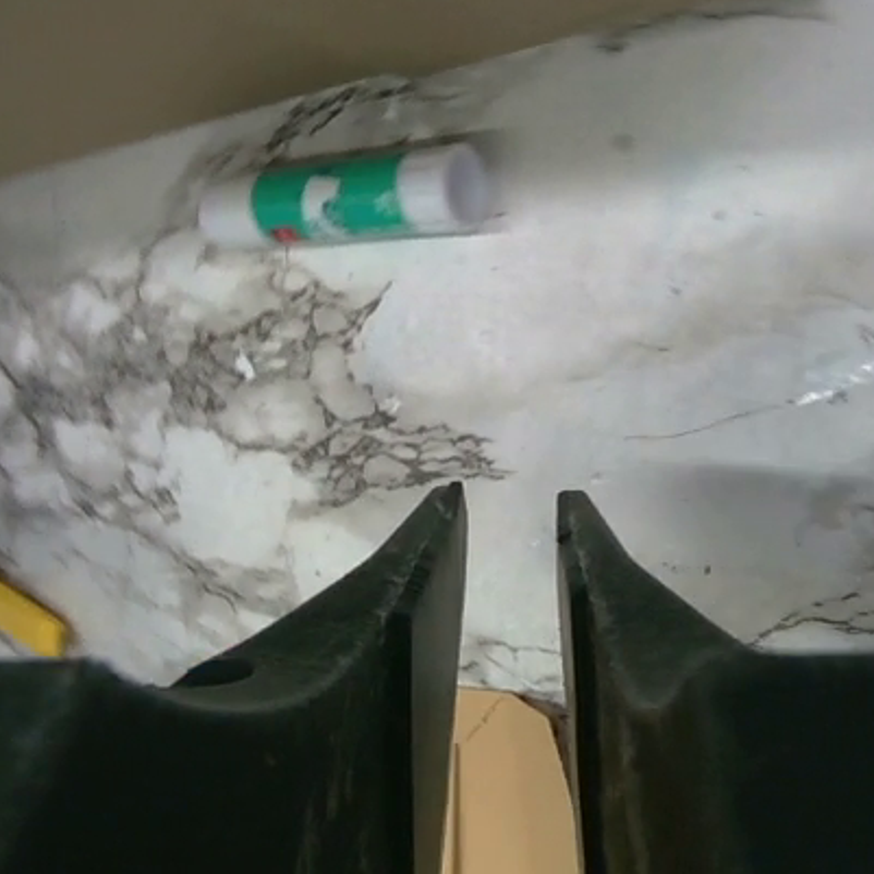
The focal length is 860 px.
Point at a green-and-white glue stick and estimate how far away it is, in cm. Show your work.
Position in the image: (417, 192)
Edge pixels: (338, 160), (348, 240)
Apparent size = sqrt((348 - 338)**2 + (240 - 160)**2) = 81 px
Real size ~ 1.9 cm
Distance from the camera = focal length * real size / apparent size = 860 * 1.9 / 81 = 20.2 cm
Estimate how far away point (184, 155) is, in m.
0.258
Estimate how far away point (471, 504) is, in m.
0.214
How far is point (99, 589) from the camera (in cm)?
29.2
